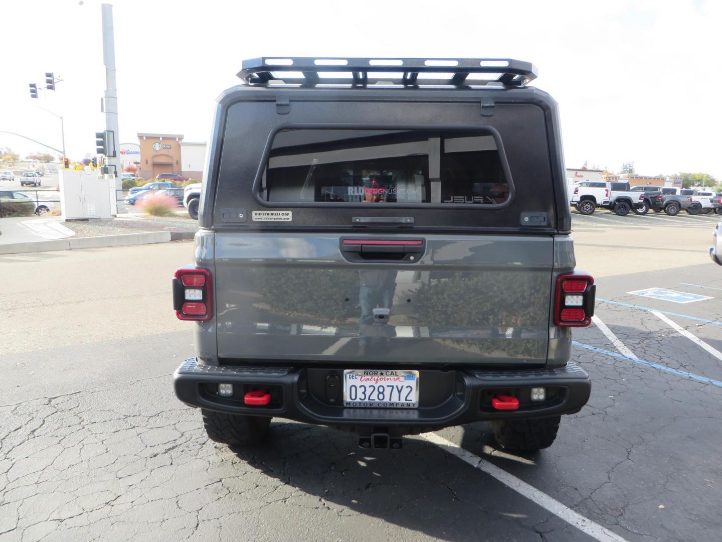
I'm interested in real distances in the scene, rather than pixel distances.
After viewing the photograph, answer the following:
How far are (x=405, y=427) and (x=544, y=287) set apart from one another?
101 centimetres

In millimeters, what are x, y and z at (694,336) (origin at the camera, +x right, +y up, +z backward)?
(4015, -793, -6371)

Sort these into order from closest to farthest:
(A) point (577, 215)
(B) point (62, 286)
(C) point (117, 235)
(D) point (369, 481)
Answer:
(D) point (369, 481) → (B) point (62, 286) → (C) point (117, 235) → (A) point (577, 215)

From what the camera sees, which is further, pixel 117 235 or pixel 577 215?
pixel 577 215

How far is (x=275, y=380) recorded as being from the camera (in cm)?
266

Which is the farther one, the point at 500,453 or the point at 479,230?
the point at 500,453

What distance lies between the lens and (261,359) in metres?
2.78

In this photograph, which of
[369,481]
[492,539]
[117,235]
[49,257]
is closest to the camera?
[492,539]

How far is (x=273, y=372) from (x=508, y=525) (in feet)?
4.65

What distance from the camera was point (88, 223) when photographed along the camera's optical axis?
18.0 m

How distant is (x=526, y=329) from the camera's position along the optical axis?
2717mm

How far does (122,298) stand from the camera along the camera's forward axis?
773 centimetres

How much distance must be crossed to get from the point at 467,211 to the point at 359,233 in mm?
560

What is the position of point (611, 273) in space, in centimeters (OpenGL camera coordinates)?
(523, -5, -1105)

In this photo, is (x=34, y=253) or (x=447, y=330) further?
(x=34, y=253)

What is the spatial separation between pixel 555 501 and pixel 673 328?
4.83 m

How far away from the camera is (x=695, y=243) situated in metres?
18.8

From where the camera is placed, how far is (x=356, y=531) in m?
2.62

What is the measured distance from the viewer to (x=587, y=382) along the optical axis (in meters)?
2.70

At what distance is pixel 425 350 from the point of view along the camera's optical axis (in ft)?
8.95

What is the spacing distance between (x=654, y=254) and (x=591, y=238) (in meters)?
4.54

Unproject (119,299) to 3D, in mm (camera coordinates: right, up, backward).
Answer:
(-3518, -412, -7699)

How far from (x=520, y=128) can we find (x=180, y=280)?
6.30 ft
